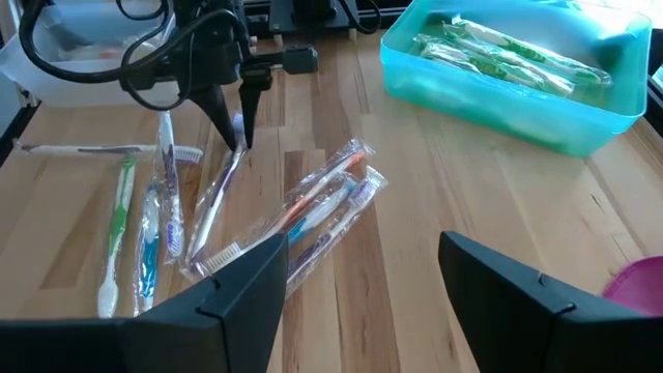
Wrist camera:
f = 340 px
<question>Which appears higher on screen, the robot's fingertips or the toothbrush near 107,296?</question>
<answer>The robot's fingertips</answer>
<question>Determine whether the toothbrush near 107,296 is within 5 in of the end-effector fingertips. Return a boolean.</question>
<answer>False</answer>
